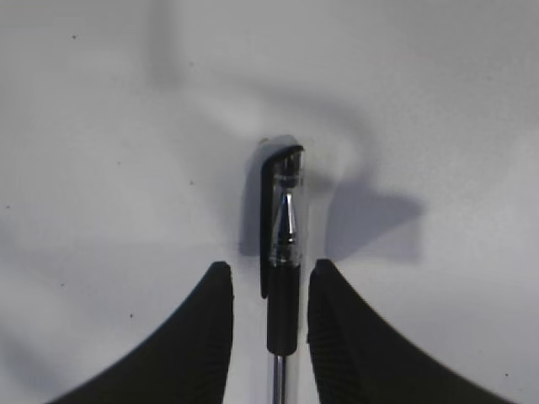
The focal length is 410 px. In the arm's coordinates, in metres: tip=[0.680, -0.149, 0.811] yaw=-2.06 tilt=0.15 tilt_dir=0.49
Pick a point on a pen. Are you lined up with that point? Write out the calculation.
Pen: pixel (283, 278)
Where the gripper would land: (269, 257)
Error right in the picture: about 0.005 m
Error up in the picture: about -0.007 m
Picture right, in the arm's axes = (cos(yaw), sin(yaw)) = (cos(-2.06), sin(-2.06)) = (-0.470, -0.883)
Picture up, in the arm's axes = (-sin(yaw), cos(yaw)) = (0.883, -0.470)
Move = error right * picture right + error up * picture up = 0.005 * (-0.470, -0.883) + (-0.007) * (0.883, -0.470) = (-0.009, -0.001) m
Goal = tip + move = (0.680, -0.149) + (-0.009, -0.001) = (0.671, -0.150) m
Distance to move = sqrt((-0.009)^2 + (-0.001)^2) = 0.009 m
Lined up (within 0.02 m)? 0.009 < 0.02, so yes
